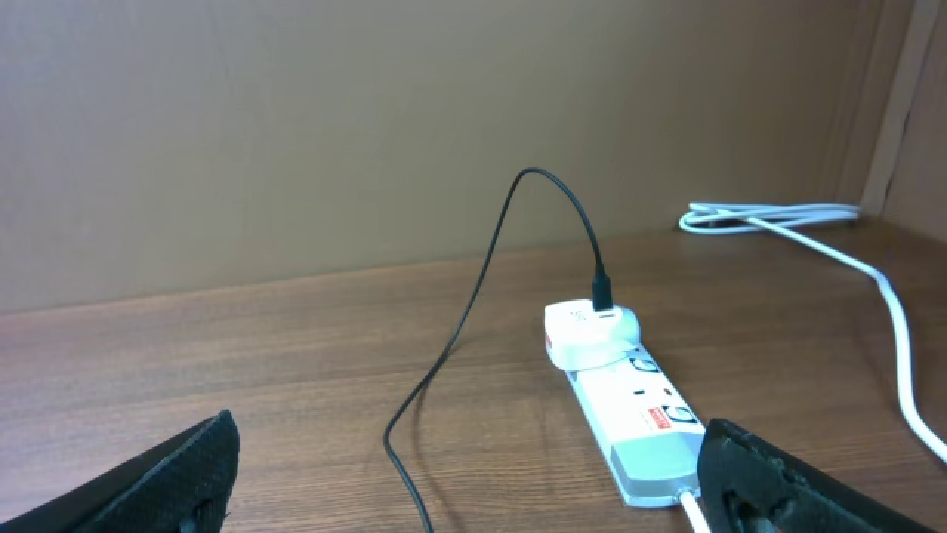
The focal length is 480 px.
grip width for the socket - 0.067 m
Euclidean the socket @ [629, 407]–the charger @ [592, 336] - 0.056 m
